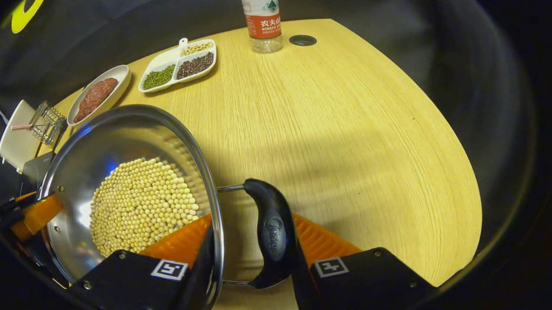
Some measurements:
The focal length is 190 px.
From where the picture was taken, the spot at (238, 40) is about 313 mm away.
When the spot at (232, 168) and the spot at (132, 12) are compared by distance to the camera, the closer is the spot at (232, 168).
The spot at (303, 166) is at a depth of 167 mm.
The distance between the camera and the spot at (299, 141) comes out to 181 mm.
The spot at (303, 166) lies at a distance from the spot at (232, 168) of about 65 mm.
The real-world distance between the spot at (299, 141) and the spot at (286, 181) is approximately 47 mm.
